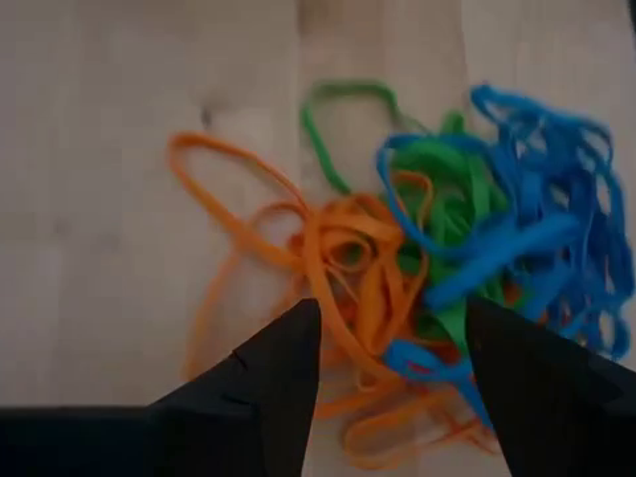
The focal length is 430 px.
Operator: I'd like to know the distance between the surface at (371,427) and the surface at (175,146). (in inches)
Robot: 5 inches
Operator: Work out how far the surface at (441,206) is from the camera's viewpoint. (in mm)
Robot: 163 millimetres
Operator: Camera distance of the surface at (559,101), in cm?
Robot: 22 centimetres
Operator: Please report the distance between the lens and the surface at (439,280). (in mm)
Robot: 149 millimetres
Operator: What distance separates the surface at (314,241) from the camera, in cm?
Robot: 16 centimetres
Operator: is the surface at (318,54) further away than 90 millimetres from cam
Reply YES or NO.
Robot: YES
